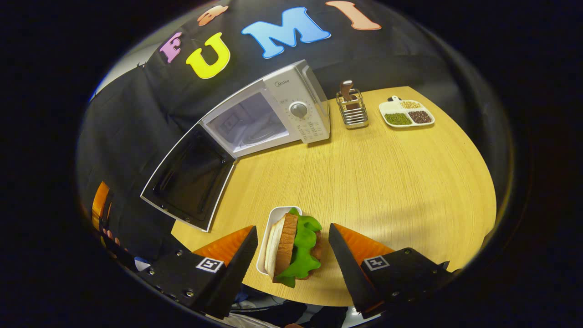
### Quick one: depth of the point at x=244, y=90? No need to be exact. Spell it out.
thirty-one centimetres

### How far from the camera would you say the point at x=360, y=253 is? No need to be exact. Spell it out.
eight centimetres

### Compared with the point at x=171, y=143, is the point at x=209, y=103 farther from the camera? (yes/no)
no

### The point at x=186, y=189 is how far from the camera? No need to be exact. Spell it out.
thirty-four centimetres

### Let me know the depth of the point at x=382, y=120. No need to be exact. Spell it out.
thirty-six centimetres

### Distance of the point at x=279, y=166 from the lens? No need to be exact. Spell it out.
forty-two centimetres

